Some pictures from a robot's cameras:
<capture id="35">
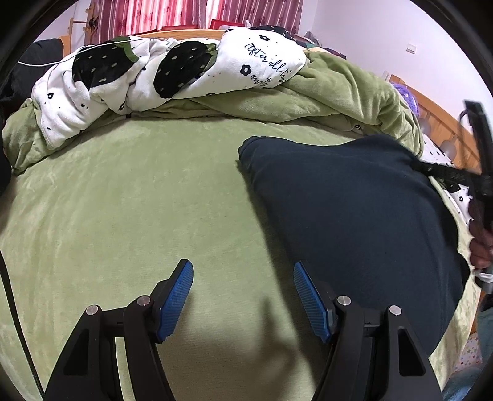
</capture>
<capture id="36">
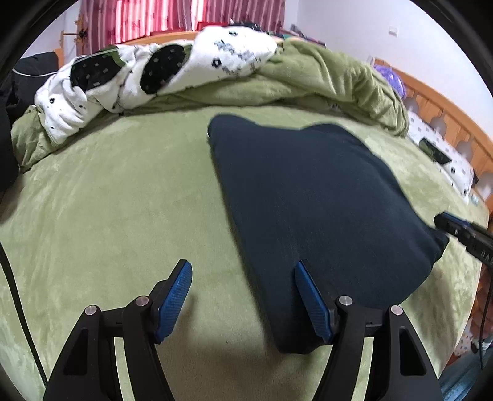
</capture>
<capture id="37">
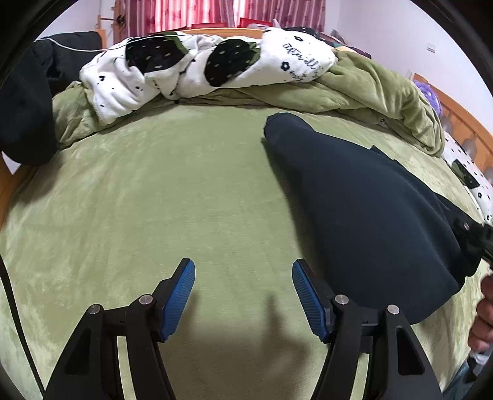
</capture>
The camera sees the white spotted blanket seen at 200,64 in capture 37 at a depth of 35.6 centimetres.
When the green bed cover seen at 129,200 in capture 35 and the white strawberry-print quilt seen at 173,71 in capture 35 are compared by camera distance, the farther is the white strawberry-print quilt.
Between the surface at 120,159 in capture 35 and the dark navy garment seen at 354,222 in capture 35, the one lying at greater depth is the surface at 120,159 in capture 35.
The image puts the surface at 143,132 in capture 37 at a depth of 34.1 centimetres.
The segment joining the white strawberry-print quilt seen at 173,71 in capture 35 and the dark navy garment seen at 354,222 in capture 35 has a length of 41.7 centimetres.
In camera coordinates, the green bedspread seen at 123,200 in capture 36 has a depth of 21.5 centimetres.
